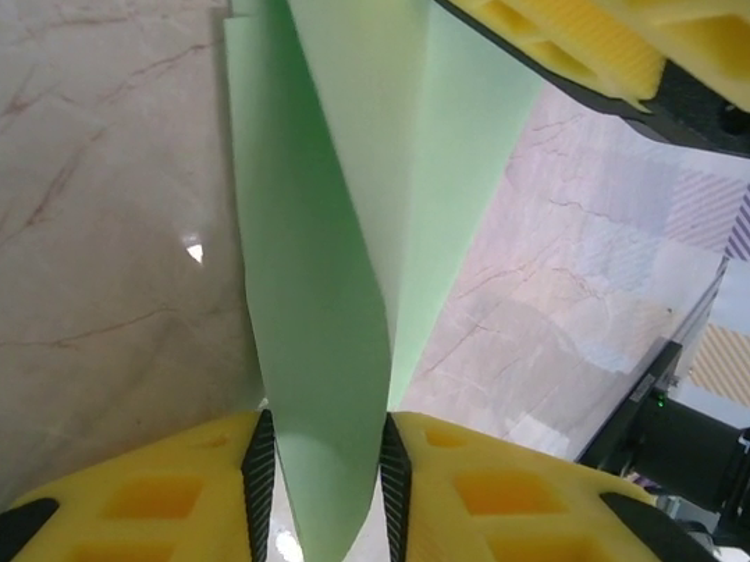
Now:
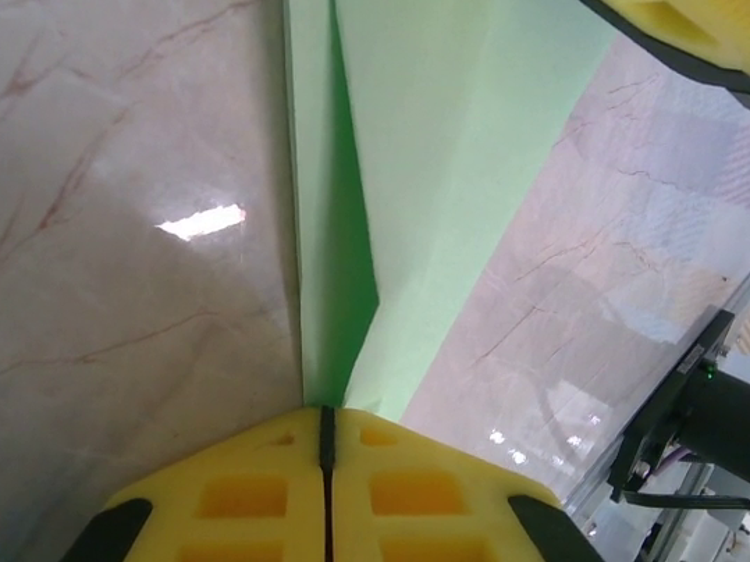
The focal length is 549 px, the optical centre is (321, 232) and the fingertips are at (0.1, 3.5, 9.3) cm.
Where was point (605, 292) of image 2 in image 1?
[548, 316]
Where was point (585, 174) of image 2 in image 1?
[517, 202]
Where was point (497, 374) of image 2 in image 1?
[444, 389]
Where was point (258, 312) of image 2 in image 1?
[213, 311]
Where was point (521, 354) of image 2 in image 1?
[467, 370]
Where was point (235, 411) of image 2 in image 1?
[194, 404]
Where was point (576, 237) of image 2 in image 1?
[514, 261]
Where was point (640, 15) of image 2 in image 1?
[540, 54]
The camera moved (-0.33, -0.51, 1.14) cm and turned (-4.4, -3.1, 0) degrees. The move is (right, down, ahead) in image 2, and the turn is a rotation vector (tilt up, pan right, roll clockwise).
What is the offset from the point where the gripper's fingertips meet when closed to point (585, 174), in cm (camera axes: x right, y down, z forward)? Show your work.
Match in image 1: (517, 202)
Lens distortion: small
Corrected for the turn = (517, 202) rotated by (4.4, 3.1, 0) degrees = (553, 158)
Disparity in x = 553 - 585 = -32 px
Pixels from centre = 553 - 321 = 232 px
Depth = (focal length · move right - pixels from centre · move ahead) / disparity = (549 · (-0.33) - 232 · 1.14) / (-32) = (-181.17 - 264.48) / (-32) = -445.65 / (-32) = 13.9 cm
Right of the camera = (x - centre x) · depth / focal length = (585 - 321) · 13.9 / 549 = 6.7 cm
Down from the camera = (y - centre y) · depth / focal length = (174 - 232) · 13.9 / 549 = -1.5 cm
From the fingertips = (right, down, depth) - fingertips = (6.7, -1.5, 13.9) - (0.1, 3.5, 9.3) = (6.6, -5.0, 4.6) cm
Between the fingers? no
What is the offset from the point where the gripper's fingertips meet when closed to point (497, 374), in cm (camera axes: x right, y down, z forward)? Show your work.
Match in image 1: (444, 389)
Lens distortion: small
Corrected for the turn = (444, 389) rotated by (4.4, 3.1, 0) degrees = (473, 346)
Disparity in y = 346 - 374 = -28 px
Pixels from centre = 346 - 232 = 114 px
Depth = (focal length · move down - pixels from centre · move ahead) / disparity = (549 · (-0.51) - 114 · 1.14) / (-28) = (-279.99 - 129.96) / (-28) = -409.95 / (-28) = 14.6 cm
Right of the camera = (x - centre x) · depth / focal length = (497 - 321) · 14.6 / 549 = 4.7 cm
Down from the camera = (y - centre y) · depth / focal length = (374 - 232) · 14.6 / 549 = 3.8 cm
From the fingertips = (right, down, depth) - fingertips = (4.7, 3.8, 14.6) - (0.1, 3.5, 9.3) = (4.6, 0.3, 5.3) cm
Between the fingers? no
